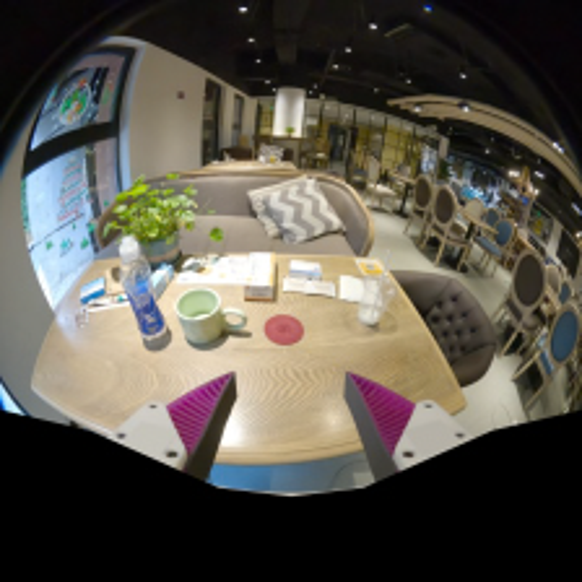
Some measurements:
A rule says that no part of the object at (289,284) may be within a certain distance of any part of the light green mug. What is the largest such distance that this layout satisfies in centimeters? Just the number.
17.6
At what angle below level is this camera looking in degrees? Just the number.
39
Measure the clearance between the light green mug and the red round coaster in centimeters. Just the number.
4.9
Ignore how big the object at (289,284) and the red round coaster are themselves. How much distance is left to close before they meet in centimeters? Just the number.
10.2
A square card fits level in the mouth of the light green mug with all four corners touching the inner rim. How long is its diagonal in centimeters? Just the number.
9.6
